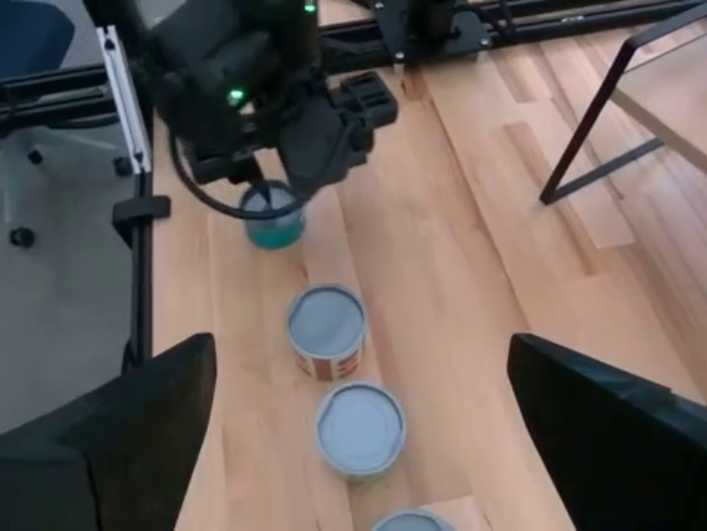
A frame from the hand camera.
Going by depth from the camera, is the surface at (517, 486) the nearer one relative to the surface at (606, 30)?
yes
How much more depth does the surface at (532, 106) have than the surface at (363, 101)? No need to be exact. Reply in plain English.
The depth offset of the surface at (532, 106) relative to the surface at (363, 101) is 19 centimetres.
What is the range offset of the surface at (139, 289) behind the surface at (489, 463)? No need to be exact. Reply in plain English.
The surface at (139, 289) is more remote from the camera than the surface at (489, 463) by 7 centimetres.
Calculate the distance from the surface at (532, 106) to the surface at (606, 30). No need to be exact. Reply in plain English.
The distance of the surface at (532, 106) from the surface at (606, 30) is about 19 centimetres.
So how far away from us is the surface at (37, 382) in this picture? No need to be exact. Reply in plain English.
In this image, the depth of the surface at (37, 382) is roughly 125 centimetres.
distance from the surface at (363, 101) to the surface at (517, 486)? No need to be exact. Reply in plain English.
The actual distance between the surface at (363, 101) and the surface at (517, 486) is close to 32 centimetres.
